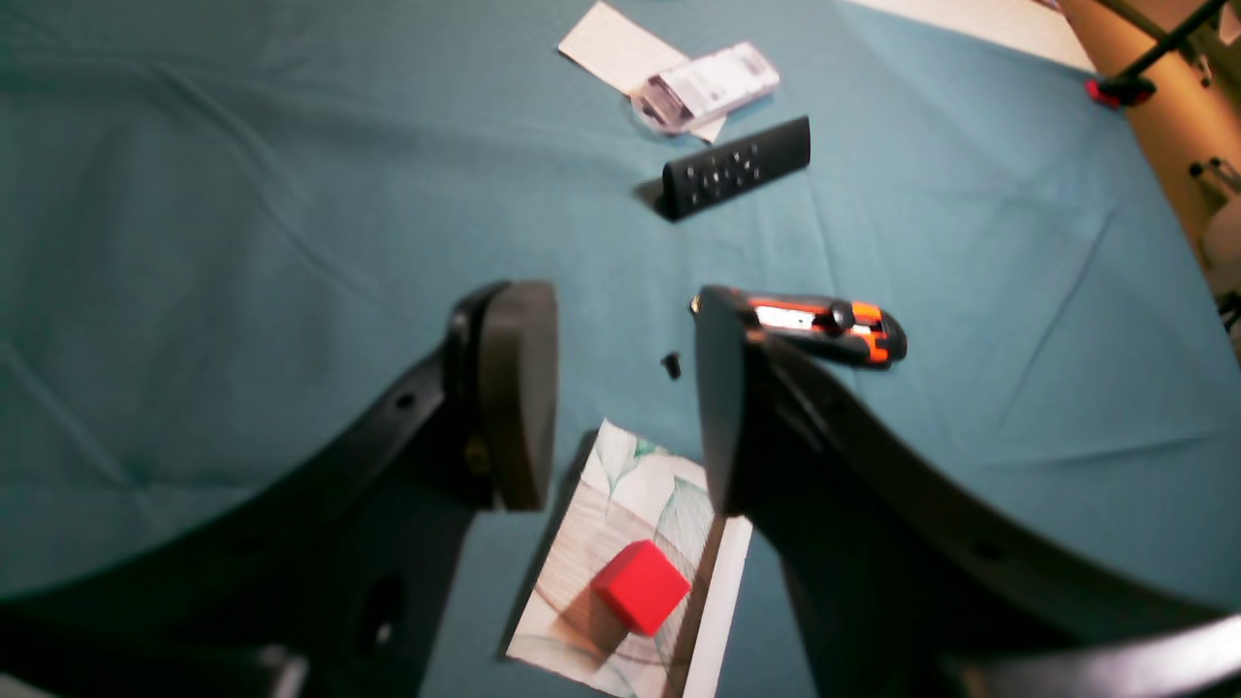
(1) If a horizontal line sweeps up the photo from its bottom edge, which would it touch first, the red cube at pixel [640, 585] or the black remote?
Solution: the red cube
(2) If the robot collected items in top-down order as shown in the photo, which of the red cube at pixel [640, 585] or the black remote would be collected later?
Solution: the red cube
